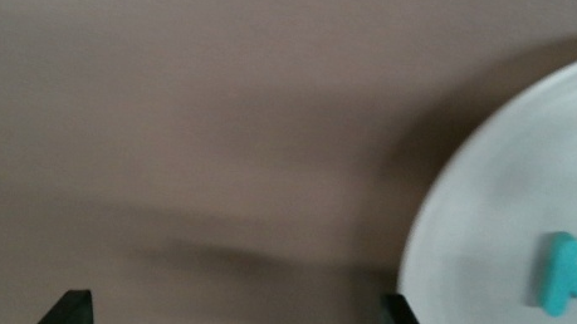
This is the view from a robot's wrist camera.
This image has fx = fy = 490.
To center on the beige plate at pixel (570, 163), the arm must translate right.
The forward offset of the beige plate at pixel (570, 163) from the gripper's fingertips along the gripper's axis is 0.03 m.
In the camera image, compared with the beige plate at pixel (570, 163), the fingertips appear lower.
